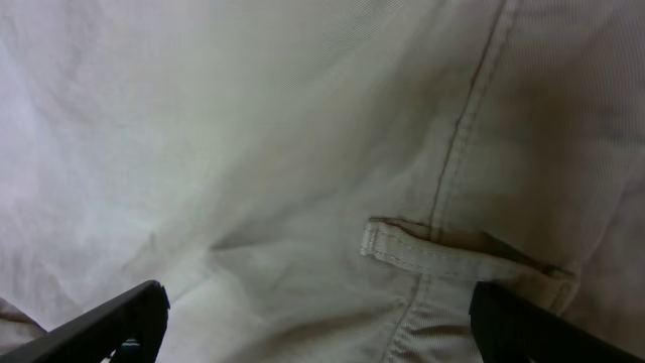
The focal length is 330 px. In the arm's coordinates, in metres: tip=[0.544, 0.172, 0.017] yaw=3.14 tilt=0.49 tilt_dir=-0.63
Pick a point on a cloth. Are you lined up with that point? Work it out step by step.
Cloth: pixel (316, 159)
Where the gripper would land: (343, 271)
Gap right in the image ≈ -0.011 m
Gap up in the image ≈ 0.038 m
Image right, in the arm's axes = (cos(yaw), sin(yaw)) = (cos(3.14), sin(3.14)) = (-1.000, 0.002)
Image up, in the arm's axes = (-sin(yaw), cos(yaw)) = (-0.002, -1.000)
Move = gap right × image right + gap up × image up = -0.011 × (-1.000, 0.002) + 0.038 × (-0.002, -1.000) = (0.011, -0.038) m
Target = tip + move = (0.544, 0.172) + (0.011, -0.038) = (0.555, 0.134) m
Length of the move = √(0.011² + (-0.038)²) = 0.040 m
Lined up (within 0.02 m)? 0.040 ≥ 0.02, so no
